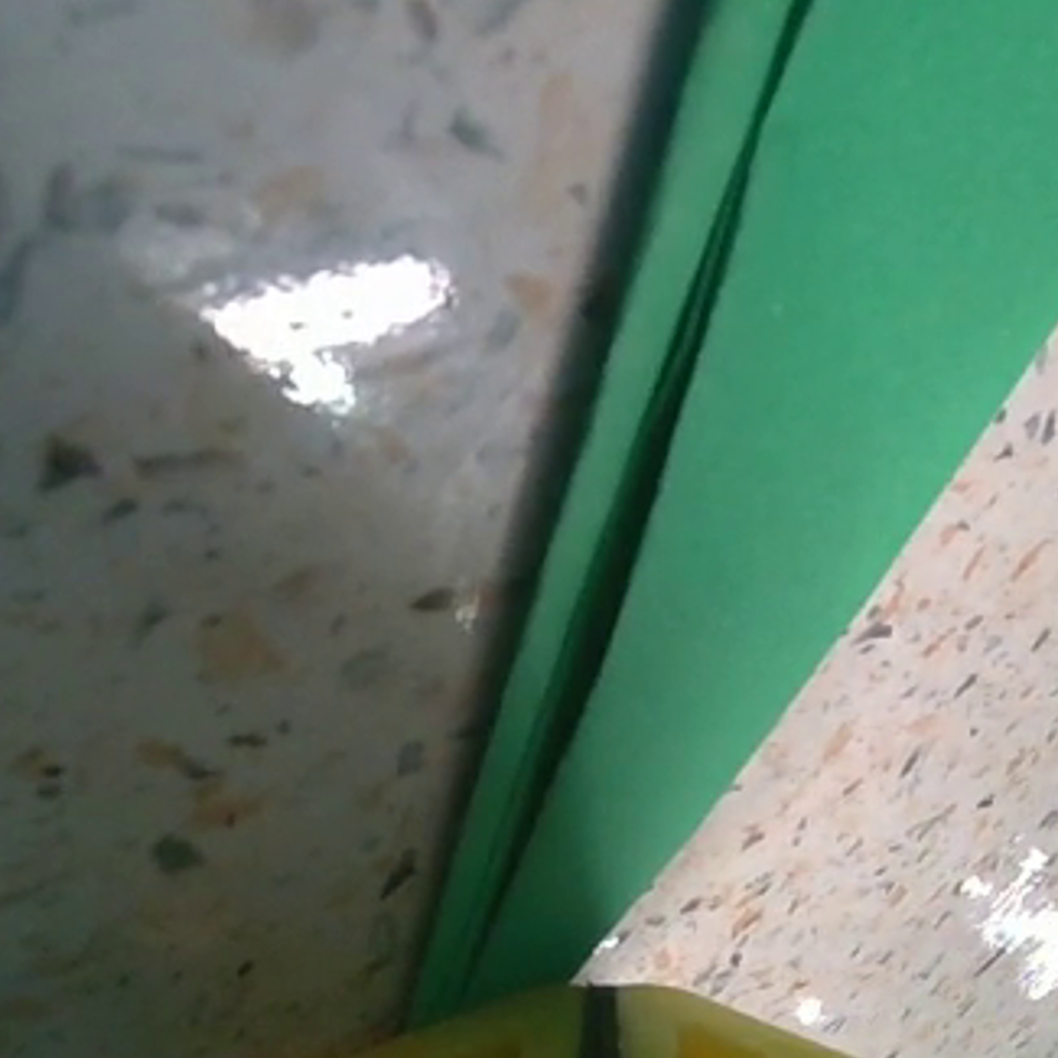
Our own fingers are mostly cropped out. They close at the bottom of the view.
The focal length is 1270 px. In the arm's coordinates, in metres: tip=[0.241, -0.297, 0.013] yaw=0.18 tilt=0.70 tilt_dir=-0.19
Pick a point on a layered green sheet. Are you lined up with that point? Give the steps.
Layered green sheet: pixel (906, 291)
Where the gripper would land if it went straight down: (564, 1008)
Gap right in the picture ≈ 0.022 m
Gap up in the picture ≈ 0.054 m
Picture right, in the arm's axes = (cos(yaw), sin(yaw)) = (cos(0.18), sin(0.18)) = (0.984, 0.179)
Picture up, in the arm's axes = (-sin(yaw), cos(yaw)) = (-0.179, 0.984)
Move = gap right × picture right + gap up × picture up = 0.022 × (0.984, 0.179) + 0.054 × (-0.179, 0.984) = (0.012, 0.057) m
Target = tip + move = (0.241, -0.297) + (0.012, 0.057) = (0.253, -0.240) m
Distance to move = √(0.012² + 0.057²) = 0.058 m
Lined up (within 0.02 m)? 0.058 ≥ 0.02, so no
